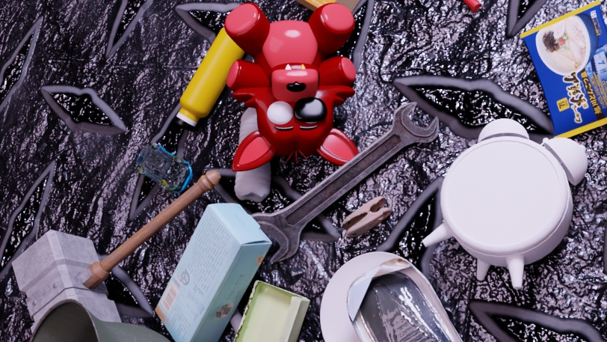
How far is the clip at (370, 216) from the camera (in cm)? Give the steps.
Edges: (345, 235), (389, 207)
Physical size ≈ 6.0 cm
Apparent size = sqrt((389 - 345)^2 + (235 - 207)^2) = 52 px
Focal length ≈ 690 px
Depth = focal length * physical size / apparent size = 690 * 6.0 / 52 = 79.6 cm
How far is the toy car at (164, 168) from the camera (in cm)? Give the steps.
Edges: (139, 152), (190, 182)
Physical size ≈ 8.1 cm
Apparent size = sqrt((190 - 139)^2 + (182 - 152)^2) = 59 px
Depth = focal length * physical size / apparent size = 690 * 8.1 / 59 = 94.7 cm
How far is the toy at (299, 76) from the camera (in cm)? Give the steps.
Edges: (252, 3), (252, 170)
Physical size ≈ 20.1 cm
Apparent size = 170 - 3 = 167 px
Depth = focal length * physical size / apparent size = 690 * 20.1 / 167 = 83.0 cm
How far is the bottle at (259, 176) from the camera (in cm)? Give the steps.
Edges: (254, 108), (247, 200)
Physical size ≈ 11.8 cm
Apparent size = sqrt((254 - 247)^2 + (200 - 108)^2) = 92 px
Depth = focal length * physical size / apparent size = 690 * 11.8 / 92 = 88.5 cm
